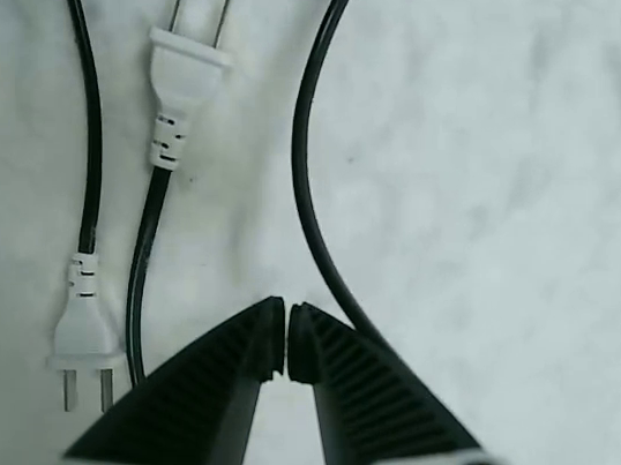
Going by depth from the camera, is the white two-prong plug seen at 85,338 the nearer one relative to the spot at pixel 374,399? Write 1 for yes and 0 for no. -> 0
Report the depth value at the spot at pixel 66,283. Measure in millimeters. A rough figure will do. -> 174mm
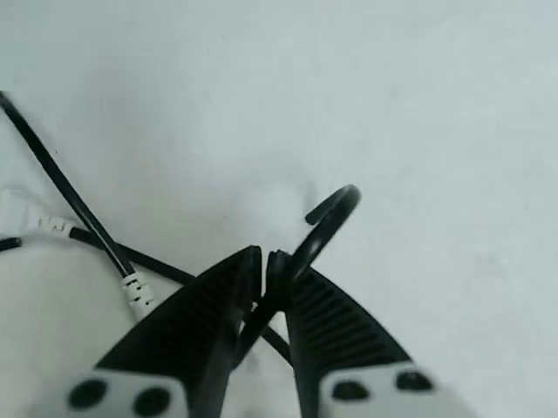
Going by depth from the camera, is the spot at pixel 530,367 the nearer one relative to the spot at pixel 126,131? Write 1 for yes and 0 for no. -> 1
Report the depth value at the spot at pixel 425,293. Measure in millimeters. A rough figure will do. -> 159mm
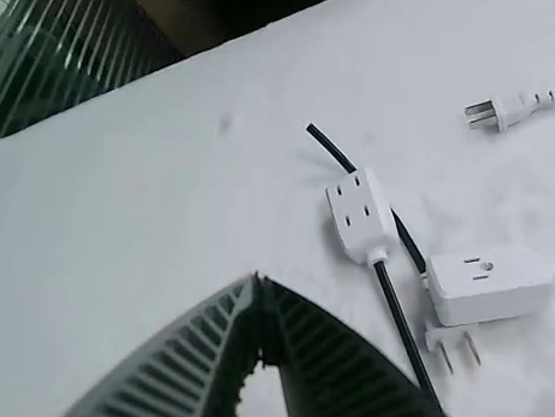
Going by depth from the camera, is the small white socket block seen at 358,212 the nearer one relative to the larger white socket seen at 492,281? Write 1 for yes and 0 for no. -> 0
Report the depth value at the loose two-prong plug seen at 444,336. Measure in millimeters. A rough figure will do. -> 252mm
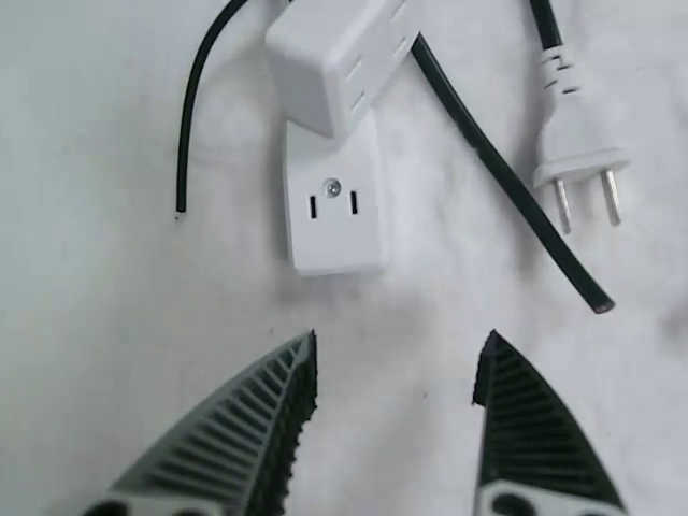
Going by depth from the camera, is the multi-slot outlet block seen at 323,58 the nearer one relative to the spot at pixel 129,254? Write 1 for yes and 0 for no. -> 1
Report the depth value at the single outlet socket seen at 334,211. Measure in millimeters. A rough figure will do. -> 138mm
